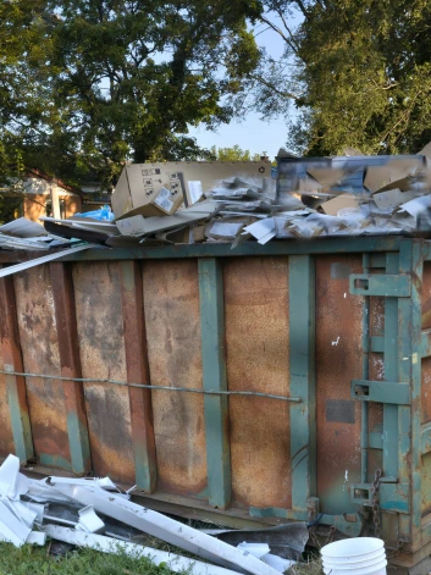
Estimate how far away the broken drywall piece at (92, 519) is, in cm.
385.0
